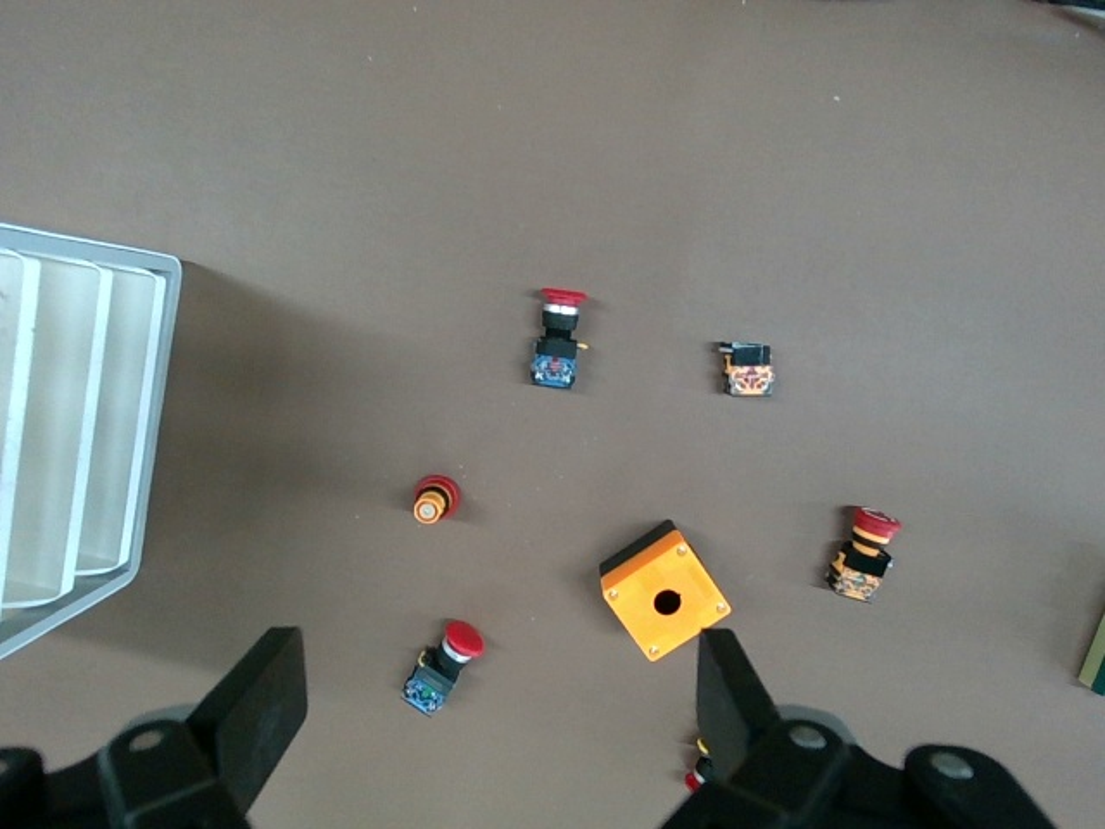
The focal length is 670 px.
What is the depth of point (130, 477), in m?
0.555
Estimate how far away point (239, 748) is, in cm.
12.0
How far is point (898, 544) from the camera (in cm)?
58.7
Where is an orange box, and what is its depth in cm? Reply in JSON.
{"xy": [662, 594], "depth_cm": 53.3}
